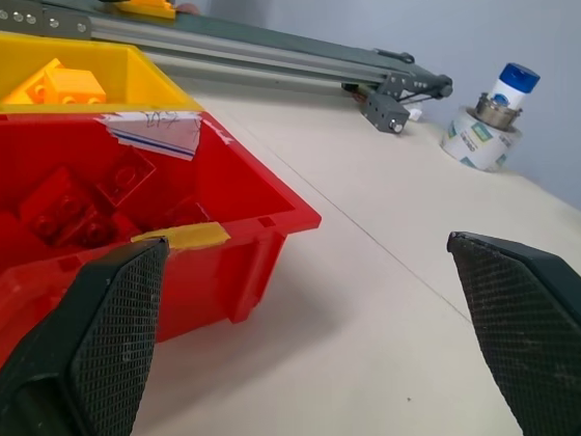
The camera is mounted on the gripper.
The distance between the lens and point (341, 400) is 217 millimetres.
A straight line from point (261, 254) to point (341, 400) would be 89 millimetres long.
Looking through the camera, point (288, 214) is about 211 millimetres away.
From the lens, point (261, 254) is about 206 millimetres away.
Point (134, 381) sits 75 millimetres from the camera.
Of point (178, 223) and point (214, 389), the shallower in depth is point (214, 389).
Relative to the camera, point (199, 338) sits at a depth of 220 millimetres.
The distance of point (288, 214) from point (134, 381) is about 143 millimetres.
